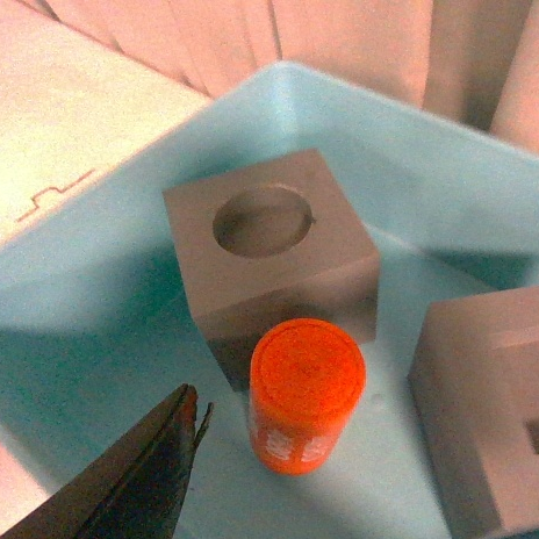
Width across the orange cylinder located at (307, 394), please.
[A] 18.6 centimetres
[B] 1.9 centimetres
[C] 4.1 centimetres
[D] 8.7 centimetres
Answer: C
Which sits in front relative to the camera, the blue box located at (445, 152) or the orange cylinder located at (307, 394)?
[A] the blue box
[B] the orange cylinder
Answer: B
